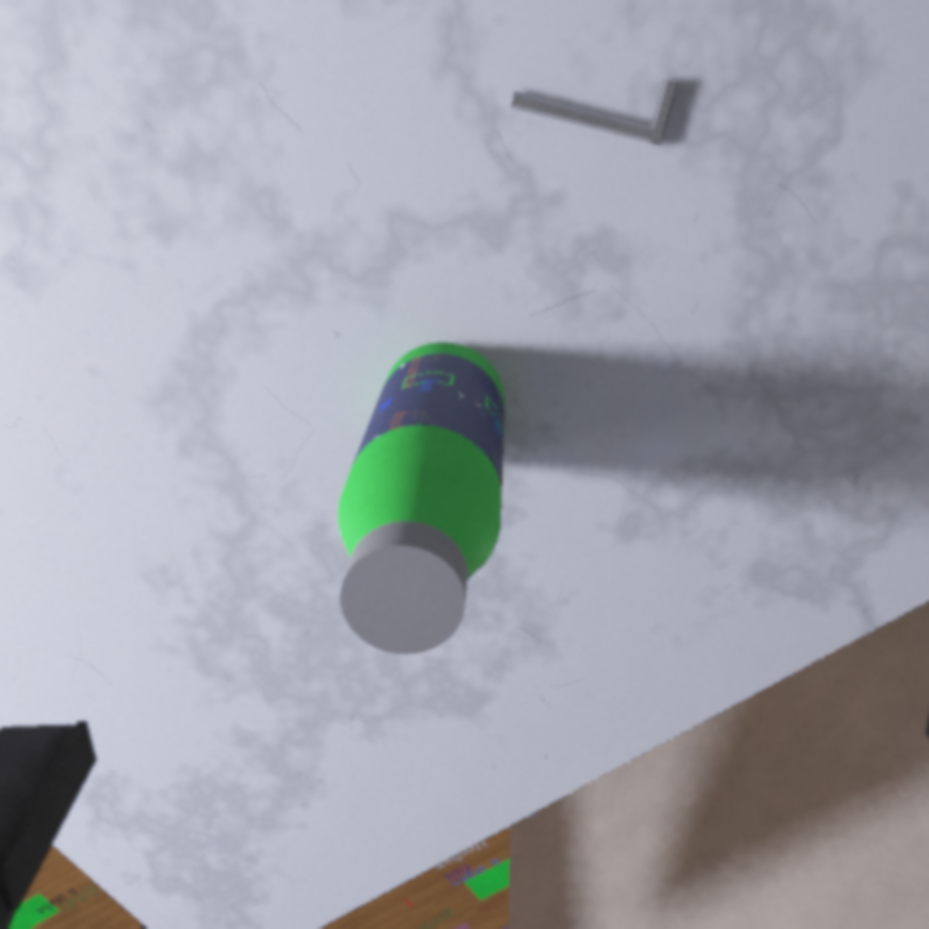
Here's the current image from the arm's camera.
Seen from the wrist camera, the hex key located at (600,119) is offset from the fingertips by 3.5 cm right.
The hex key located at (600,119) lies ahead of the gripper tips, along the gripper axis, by 25.4 cm.
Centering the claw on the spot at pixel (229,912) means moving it 12.9 cm left and 31.9 cm down.
